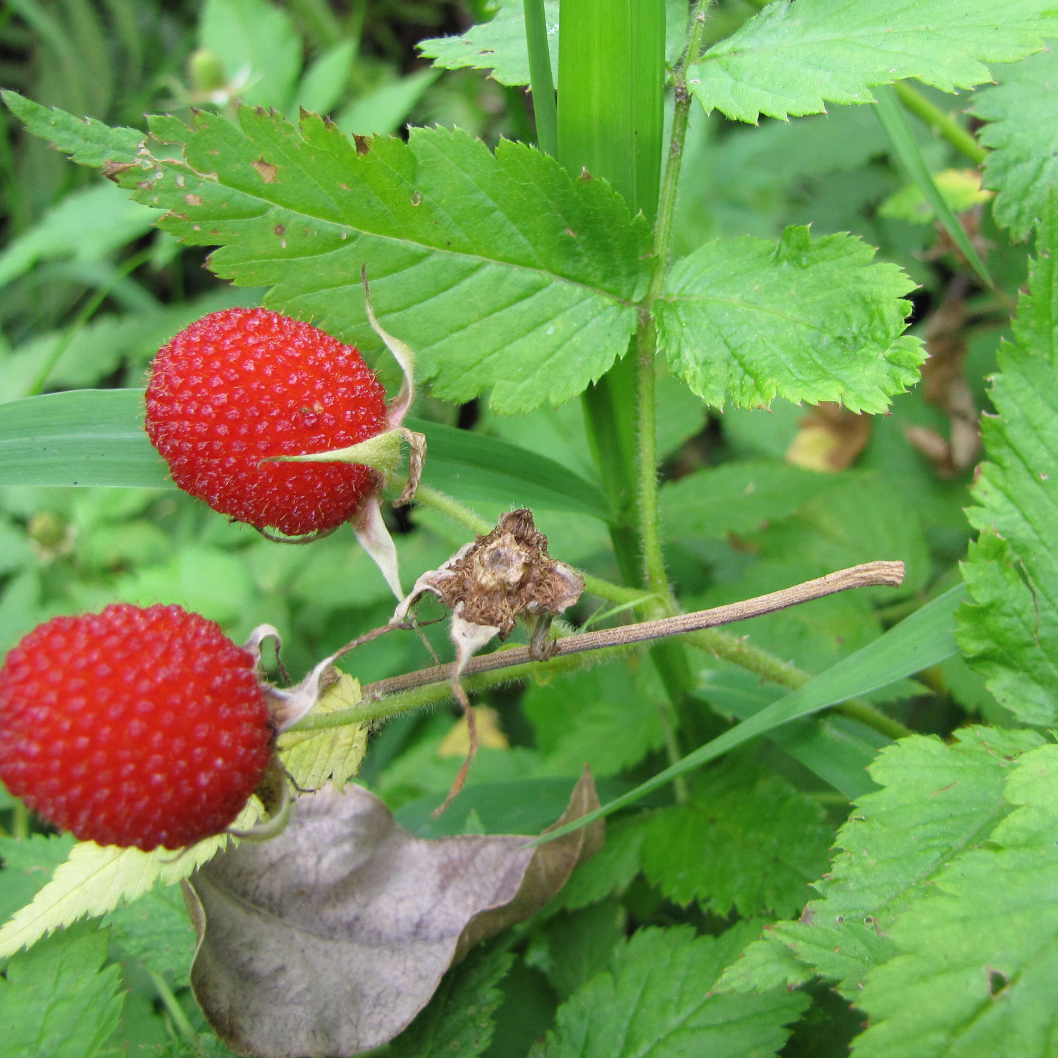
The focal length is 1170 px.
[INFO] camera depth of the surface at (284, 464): 3.3 inches.
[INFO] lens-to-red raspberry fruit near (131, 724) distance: 2.9 inches.
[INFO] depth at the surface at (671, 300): 3.8 inches.
